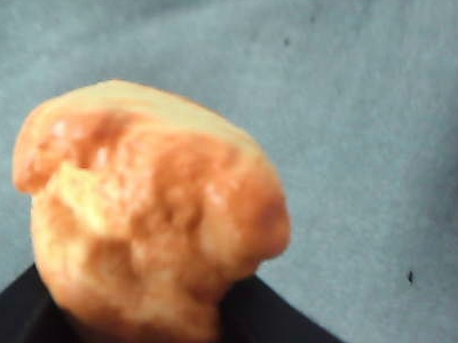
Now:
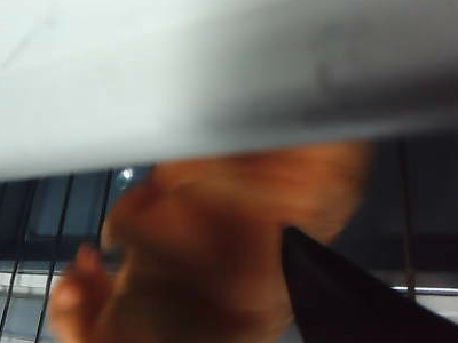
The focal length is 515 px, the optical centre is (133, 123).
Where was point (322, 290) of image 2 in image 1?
on the gripper
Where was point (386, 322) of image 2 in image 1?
on the gripper
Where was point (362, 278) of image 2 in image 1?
on the gripper
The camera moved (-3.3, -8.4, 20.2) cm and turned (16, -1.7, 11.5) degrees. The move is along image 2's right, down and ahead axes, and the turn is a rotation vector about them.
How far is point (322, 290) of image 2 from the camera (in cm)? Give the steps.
Same point in image 1: it moves with the camera, so can't triangulate
Estimated depth ≈ 9.9 cm
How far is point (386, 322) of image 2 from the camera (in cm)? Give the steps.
Same point in image 1: it moves with the camera, so can't triangulate
Estimated depth ≈ 8.0 cm
